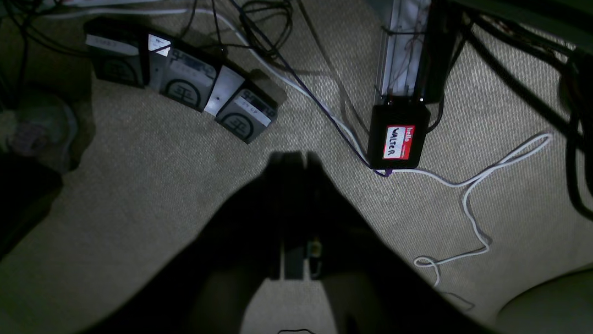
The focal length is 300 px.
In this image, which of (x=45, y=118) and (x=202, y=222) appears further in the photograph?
(x=202, y=222)

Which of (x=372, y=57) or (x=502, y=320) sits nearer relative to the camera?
(x=372, y=57)

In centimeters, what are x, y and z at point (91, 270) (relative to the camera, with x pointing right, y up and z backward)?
(-67.4, -34.1, -95.1)

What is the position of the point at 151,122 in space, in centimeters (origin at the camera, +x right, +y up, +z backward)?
(-31.9, 9.6, -64.8)

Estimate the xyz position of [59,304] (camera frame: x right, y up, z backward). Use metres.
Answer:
(-0.878, -0.510, -1.064)

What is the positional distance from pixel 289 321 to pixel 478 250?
695 mm

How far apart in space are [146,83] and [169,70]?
0.203 ft

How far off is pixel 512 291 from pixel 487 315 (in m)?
0.166

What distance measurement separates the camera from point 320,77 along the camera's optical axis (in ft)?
1.960

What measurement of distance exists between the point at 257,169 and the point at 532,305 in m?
1.083

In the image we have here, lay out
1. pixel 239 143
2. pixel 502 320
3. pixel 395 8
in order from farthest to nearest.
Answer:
pixel 502 320, pixel 239 143, pixel 395 8

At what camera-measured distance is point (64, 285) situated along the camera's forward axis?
99.7 centimetres

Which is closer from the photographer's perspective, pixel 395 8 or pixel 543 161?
pixel 395 8

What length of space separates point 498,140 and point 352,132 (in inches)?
13.89

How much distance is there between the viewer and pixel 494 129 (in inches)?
27.31

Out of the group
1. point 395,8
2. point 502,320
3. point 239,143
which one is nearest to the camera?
point 395,8

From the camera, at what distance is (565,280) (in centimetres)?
102.6

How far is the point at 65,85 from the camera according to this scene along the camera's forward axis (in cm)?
59.7

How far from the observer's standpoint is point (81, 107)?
627 mm

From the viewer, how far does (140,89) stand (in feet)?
1.980

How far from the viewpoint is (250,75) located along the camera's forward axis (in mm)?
594

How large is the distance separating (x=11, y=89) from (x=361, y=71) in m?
0.691

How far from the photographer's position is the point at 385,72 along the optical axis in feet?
1.788
